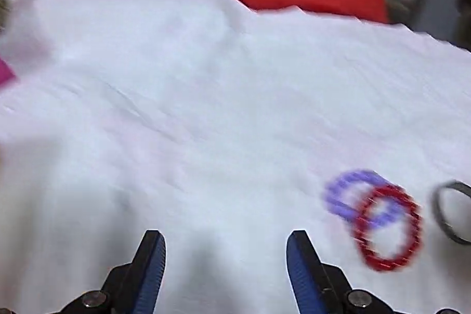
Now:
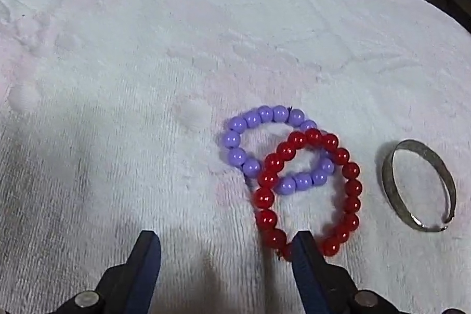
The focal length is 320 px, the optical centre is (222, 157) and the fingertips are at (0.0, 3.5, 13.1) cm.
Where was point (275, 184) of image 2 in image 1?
[364, 223]
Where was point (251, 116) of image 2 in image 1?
[341, 178]
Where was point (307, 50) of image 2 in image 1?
[372, 122]
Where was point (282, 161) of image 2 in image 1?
[367, 208]
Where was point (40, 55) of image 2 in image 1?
[179, 141]
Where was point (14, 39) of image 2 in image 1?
[149, 126]
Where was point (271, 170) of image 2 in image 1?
[360, 215]
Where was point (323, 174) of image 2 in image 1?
[394, 214]
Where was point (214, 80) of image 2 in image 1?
[314, 155]
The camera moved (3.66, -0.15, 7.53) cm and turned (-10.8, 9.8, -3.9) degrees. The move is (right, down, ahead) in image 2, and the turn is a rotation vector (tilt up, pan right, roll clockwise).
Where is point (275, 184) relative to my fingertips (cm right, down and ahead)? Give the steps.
Same point in image 1: (364, 223)
Lens distortion: too large to triangulate
Depth ≈ 14.7 cm
Right of the camera = (x - centre x) * depth / focal length = (275 - 222) * 14.7 / 320 = 2.4 cm
Down from the camera = (y - centre y) * depth / focal length = (184 - 157) * 14.7 / 320 = 1.2 cm
From the fingertips = (right, down, depth) - fingertips = (2.4, 1.2, 14.7) - (0.0, 3.5, 13.1) = (2.4, -2.3, 1.6) cm
Between the fingers? no
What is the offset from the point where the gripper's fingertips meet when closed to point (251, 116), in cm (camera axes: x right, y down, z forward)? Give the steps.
Same point in image 1: (341, 178)
Lens distortion: too large to triangulate
Depth ≈ 16.5 cm
Right of the camera = (x - centre x) * depth / focal length = (251 - 222) * 16.5 / 320 = 1.5 cm
Down from the camera = (y - centre y) * depth / focal length = (116 - 157) * 16.5 / 320 = -2.1 cm
From the fingertips = (right, down, depth) - fingertips = (1.5, -2.1, 16.5) - (0.0, 3.5, 13.1) = (1.5, -5.6, 3.4) cm
Between the fingers? no
